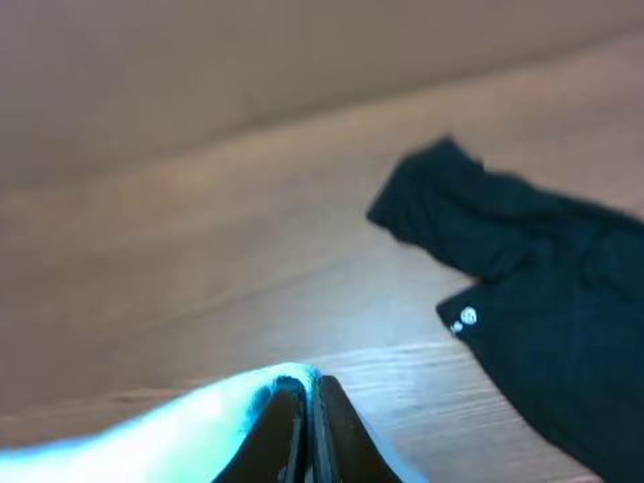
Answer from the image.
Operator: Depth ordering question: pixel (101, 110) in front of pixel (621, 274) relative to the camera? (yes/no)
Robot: no
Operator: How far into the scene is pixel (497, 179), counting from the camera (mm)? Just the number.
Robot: 564
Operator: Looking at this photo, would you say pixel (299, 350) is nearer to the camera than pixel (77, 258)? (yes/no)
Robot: yes
